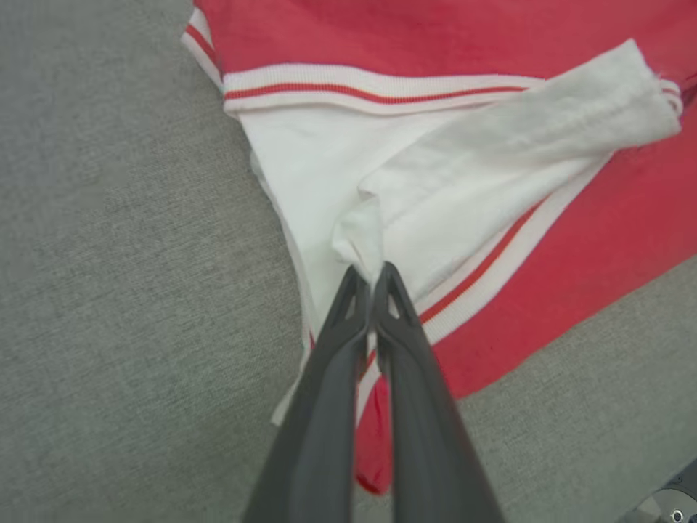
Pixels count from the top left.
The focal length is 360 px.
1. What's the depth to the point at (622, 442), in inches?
5.8in
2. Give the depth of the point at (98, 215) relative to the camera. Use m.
0.138m
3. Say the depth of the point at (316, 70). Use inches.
5.4in
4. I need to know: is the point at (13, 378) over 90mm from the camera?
yes
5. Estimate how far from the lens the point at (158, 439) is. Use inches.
5.0in
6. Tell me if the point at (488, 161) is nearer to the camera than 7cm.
no
